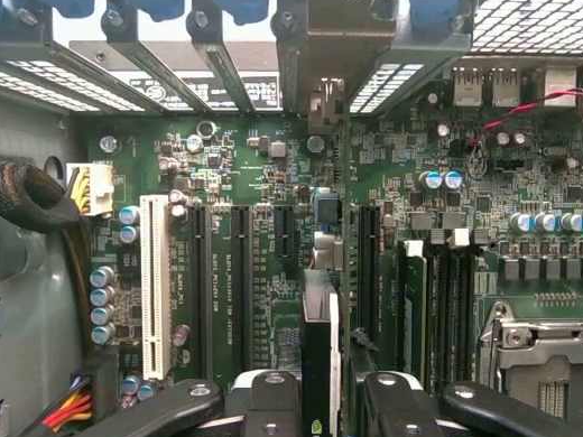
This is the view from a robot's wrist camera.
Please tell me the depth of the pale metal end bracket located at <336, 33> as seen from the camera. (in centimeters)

10.1

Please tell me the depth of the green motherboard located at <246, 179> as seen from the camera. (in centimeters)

21.5

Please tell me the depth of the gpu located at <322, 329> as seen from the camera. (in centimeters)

12.4

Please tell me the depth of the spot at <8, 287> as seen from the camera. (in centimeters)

16.9

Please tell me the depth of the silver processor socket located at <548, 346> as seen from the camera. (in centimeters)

21.5

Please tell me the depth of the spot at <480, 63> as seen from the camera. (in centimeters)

18.4

